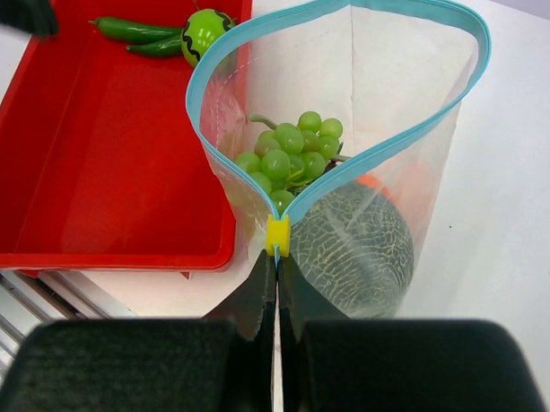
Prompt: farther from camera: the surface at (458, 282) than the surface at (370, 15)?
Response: yes

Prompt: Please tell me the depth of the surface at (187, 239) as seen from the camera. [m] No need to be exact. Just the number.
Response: 0.42

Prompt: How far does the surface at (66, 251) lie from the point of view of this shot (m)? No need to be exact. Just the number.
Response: 0.41

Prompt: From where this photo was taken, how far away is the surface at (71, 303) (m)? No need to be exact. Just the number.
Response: 0.39

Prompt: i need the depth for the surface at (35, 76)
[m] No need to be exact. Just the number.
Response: 0.46

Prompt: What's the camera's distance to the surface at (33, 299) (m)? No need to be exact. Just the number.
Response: 0.40

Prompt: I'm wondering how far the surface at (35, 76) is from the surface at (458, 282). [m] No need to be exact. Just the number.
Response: 0.58

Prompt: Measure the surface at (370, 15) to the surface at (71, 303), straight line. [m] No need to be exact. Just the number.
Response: 0.41

